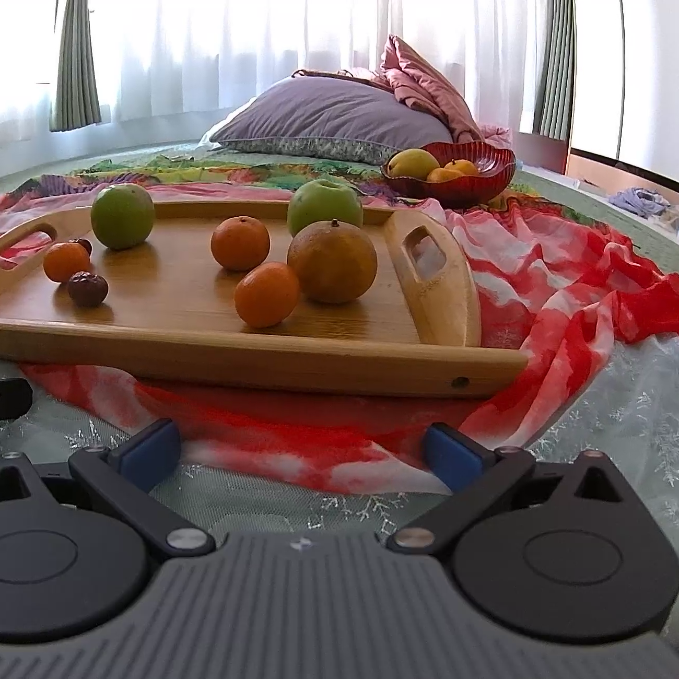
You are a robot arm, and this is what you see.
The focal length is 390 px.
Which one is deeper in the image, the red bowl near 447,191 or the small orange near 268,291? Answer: red bowl
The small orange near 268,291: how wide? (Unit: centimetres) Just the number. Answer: 3
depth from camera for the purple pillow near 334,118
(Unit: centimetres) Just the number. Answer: 87
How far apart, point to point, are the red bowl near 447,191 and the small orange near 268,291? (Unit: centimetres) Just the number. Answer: 40
